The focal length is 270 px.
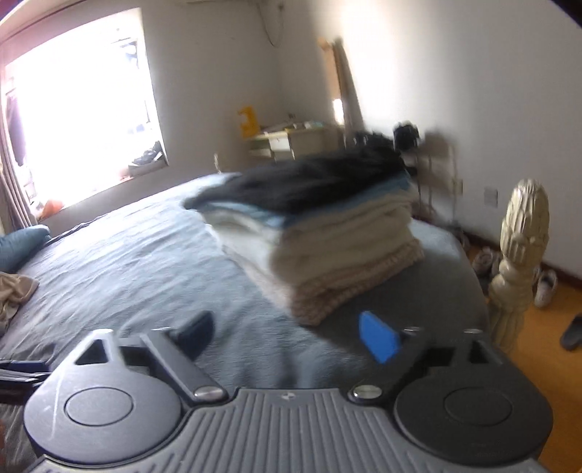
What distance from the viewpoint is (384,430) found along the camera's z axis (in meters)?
0.046

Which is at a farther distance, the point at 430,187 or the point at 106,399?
the point at 430,187

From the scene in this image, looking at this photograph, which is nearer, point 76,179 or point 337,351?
point 337,351

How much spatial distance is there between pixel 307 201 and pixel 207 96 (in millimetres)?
2342

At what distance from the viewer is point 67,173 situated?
80.83 inches

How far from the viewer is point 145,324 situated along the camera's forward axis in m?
0.362

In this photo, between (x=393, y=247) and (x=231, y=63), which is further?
(x=231, y=63)

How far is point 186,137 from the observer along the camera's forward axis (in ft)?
6.867

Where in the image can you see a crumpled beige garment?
(12,292)

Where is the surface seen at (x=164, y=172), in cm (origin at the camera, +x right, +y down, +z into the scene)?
(-108.1, -67.6, 212.3)

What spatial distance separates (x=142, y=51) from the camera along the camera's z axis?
1753 mm

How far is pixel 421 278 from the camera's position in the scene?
0.353 m

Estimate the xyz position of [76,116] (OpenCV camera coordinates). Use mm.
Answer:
(-2187, -1380, 1899)

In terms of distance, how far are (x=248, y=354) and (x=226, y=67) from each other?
99.35 inches

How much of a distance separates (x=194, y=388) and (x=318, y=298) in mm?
260

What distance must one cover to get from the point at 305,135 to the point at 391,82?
27.64 inches

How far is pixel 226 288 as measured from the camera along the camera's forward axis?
0.412m

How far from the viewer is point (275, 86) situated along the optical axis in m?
2.229
